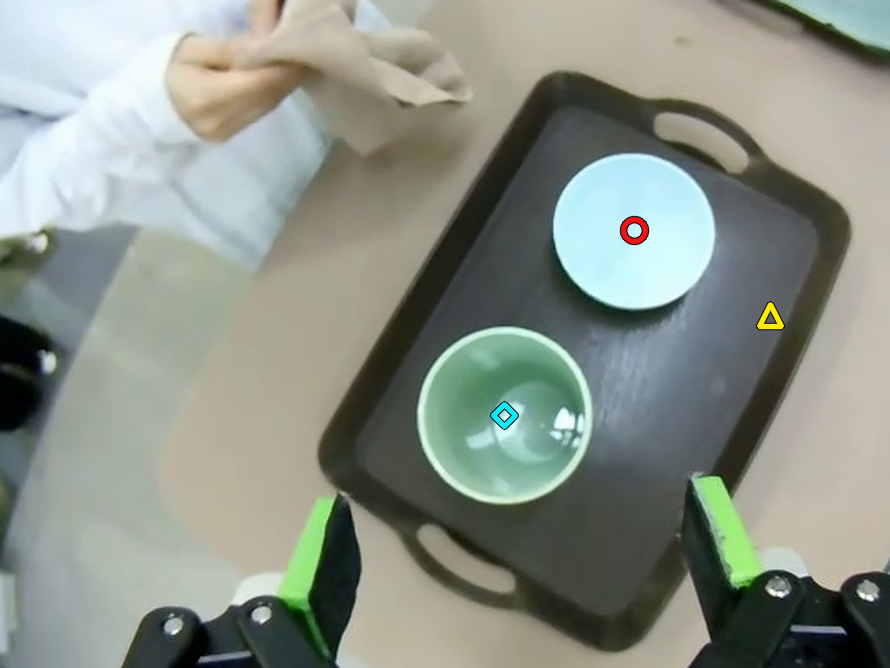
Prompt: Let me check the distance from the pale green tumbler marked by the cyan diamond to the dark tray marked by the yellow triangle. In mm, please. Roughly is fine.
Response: 220 millimeters.

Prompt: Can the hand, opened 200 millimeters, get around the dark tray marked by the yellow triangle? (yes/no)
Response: No.

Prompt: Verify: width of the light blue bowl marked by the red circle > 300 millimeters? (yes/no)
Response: No.

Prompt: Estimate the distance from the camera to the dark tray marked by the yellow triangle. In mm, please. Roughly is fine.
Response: 431 millimeters.

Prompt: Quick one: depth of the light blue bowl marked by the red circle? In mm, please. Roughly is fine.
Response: 410 millimeters.

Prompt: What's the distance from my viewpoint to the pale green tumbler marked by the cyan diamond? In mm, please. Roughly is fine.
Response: 448 millimeters.

